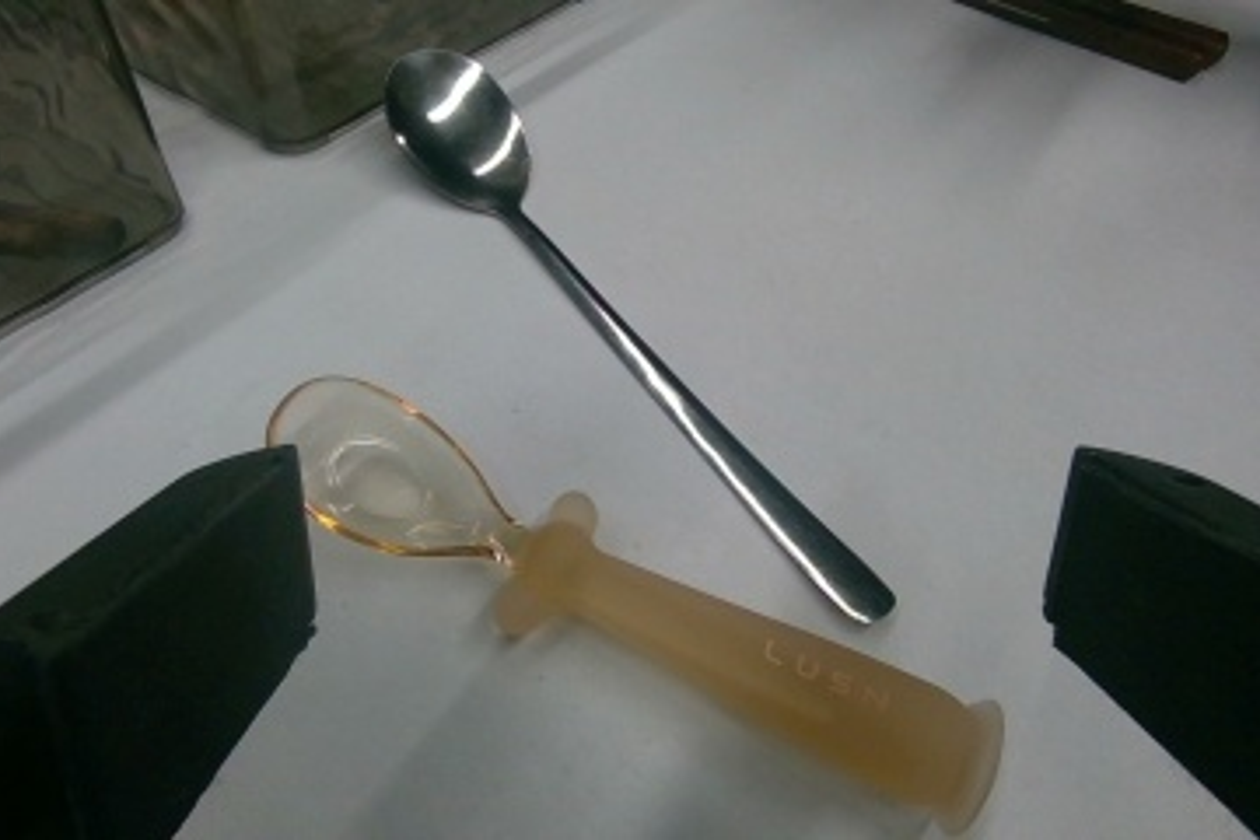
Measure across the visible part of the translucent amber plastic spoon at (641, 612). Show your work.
True size ≈ 14.1 cm
Endpoints: (270, 422), (987, 789)
Size in the image = √((987 - 270)² + (789 - 422)²) = 805 px
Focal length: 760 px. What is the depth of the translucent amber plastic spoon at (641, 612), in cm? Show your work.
Depth = focal length × true size / size in the image = 760 × 14.1 / 805 = 13.3 cm
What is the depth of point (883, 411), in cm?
17.1
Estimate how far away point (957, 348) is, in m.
0.19
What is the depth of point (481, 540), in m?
0.14
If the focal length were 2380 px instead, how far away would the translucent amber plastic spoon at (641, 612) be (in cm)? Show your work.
Depth = focal length × true size / size in the image = 2380 × 14.1 / 805 = 41.7 cm
